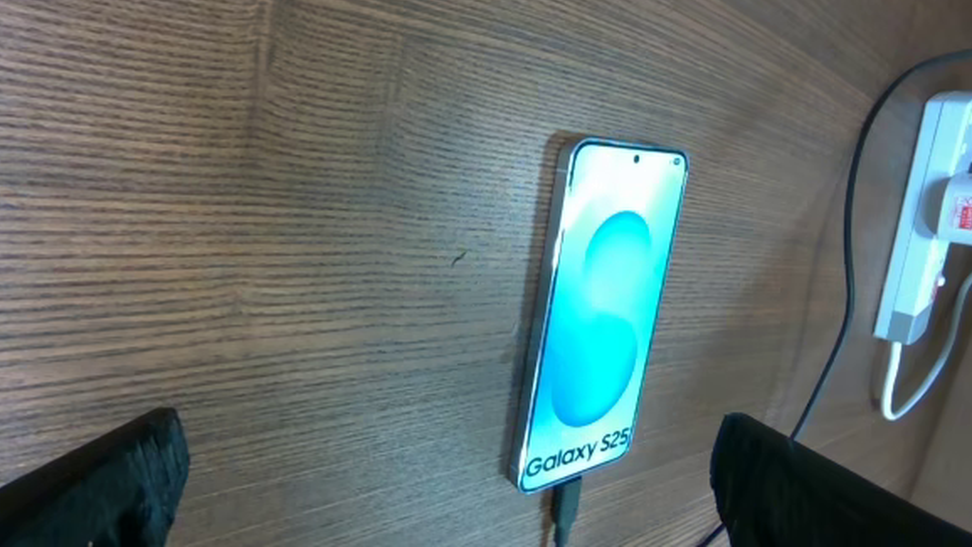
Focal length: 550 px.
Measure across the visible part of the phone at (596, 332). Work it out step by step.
Real span ≈ 14.4 cm
Opposite edges: (574, 476), (626, 143)
Span in the image = sqrt((626 - 574)^2 + (476 - 143)^2) = 337 px
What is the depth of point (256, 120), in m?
0.135
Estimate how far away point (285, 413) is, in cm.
15.9
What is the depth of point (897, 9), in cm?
33.5
